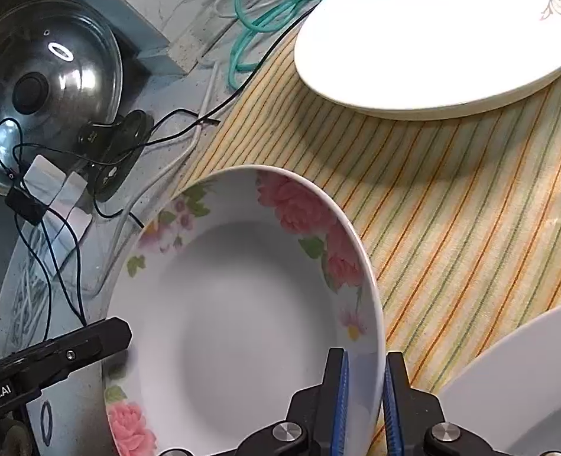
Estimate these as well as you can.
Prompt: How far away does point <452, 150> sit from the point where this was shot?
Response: ~155 mm

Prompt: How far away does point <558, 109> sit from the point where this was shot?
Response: ~129 mm

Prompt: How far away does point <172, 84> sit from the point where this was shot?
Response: ~476 mm

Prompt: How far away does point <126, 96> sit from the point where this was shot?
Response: ~556 mm

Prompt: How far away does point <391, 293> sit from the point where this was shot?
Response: ~146 mm

